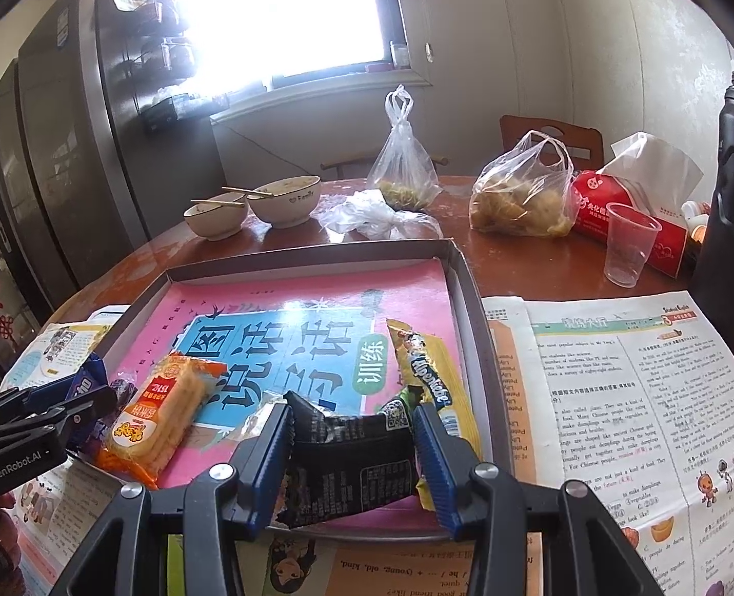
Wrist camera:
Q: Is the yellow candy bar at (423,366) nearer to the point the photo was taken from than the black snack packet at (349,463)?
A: no
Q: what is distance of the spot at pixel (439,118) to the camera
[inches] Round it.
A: about 42 in
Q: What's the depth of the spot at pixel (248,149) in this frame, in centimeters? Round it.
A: about 119 cm
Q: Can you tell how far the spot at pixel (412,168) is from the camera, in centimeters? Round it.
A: about 42 cm
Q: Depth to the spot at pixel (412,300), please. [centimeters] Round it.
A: about 24 cm
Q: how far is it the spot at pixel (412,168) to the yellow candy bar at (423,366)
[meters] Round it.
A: about 0.35 m
